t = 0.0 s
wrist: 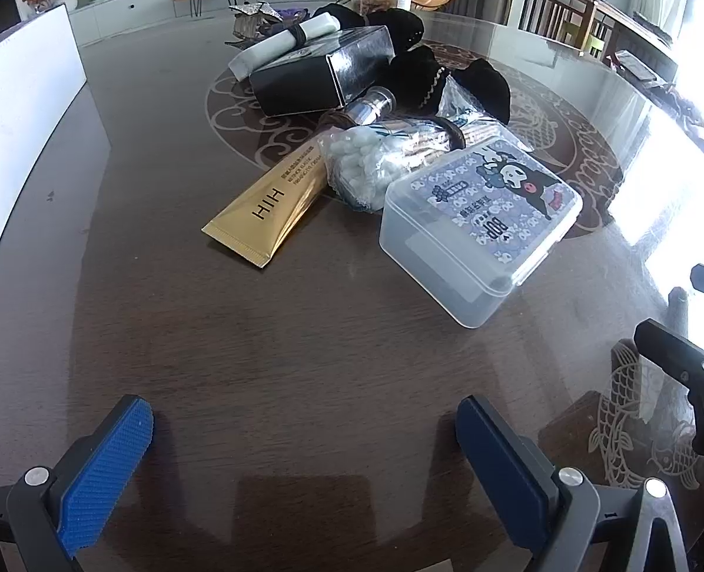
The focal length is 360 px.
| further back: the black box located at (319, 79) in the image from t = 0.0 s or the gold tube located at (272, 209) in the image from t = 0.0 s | The black box |
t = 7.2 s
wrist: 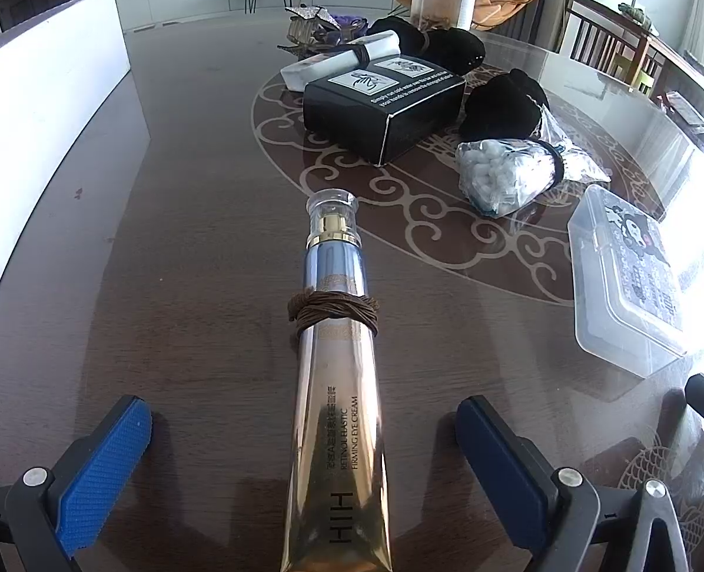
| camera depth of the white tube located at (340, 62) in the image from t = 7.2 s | 212 millimeters |
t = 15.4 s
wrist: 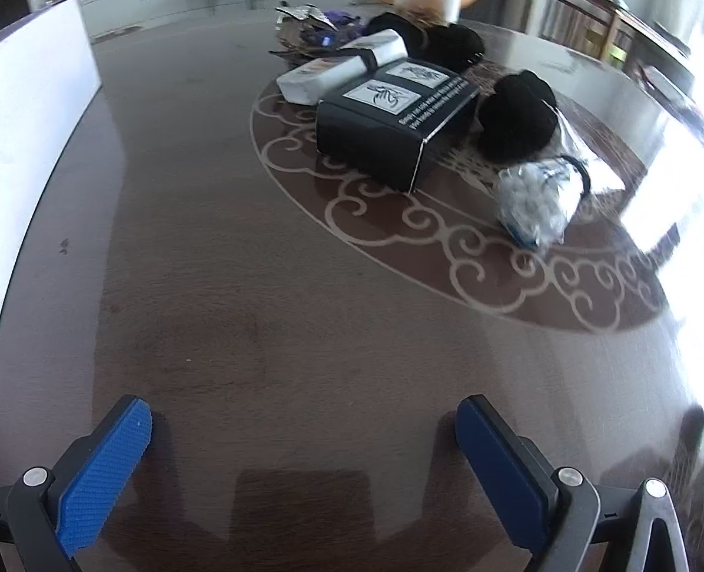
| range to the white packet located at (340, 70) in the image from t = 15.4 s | 189 millimeters |
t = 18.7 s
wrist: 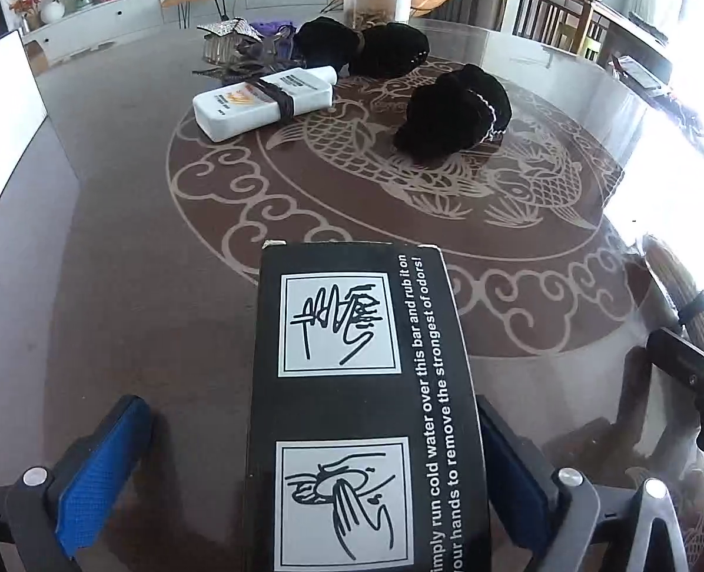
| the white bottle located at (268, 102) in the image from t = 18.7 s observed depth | 197 millimeters |
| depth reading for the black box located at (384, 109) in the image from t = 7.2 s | 170 millimeters |
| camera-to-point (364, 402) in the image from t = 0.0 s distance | 118 millimeters |
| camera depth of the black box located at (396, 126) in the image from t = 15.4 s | 154 millimeters |
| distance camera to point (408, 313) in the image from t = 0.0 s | 140 millimeters |
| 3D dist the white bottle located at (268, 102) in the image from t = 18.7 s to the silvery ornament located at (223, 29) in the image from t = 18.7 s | 78 millimeters |
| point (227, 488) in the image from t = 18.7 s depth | 95 millimeters |
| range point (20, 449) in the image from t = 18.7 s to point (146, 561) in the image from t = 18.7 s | 68 millimeters |
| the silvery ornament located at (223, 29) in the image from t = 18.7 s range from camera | 197 millimeters |
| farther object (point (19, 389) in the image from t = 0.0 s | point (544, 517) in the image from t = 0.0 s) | Point (19, 389) in the image from t = 0.0 s |
